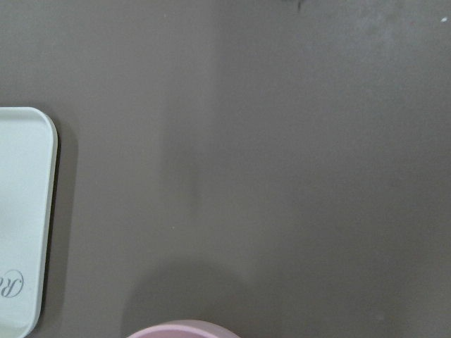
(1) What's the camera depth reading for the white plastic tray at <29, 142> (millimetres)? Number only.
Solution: 318
